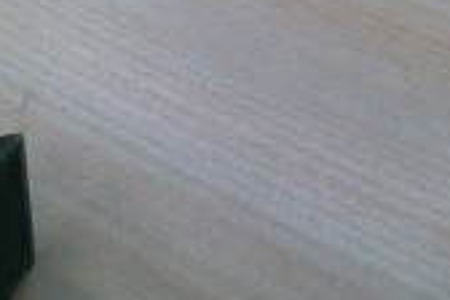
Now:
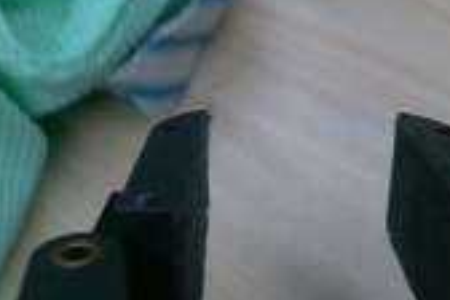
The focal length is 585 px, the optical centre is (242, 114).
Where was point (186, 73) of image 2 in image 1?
out of view
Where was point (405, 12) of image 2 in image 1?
out of view
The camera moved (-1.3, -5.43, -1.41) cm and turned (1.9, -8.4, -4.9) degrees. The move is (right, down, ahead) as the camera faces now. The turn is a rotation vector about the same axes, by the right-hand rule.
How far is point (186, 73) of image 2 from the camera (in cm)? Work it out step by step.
Same point in image 1: out of view, so can't triangulate
Depth ≈ 16.4 cm
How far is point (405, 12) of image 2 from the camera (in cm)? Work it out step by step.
Same point in image 1: out of view, so can't triangulate
Depth ≈ 17.3 cm
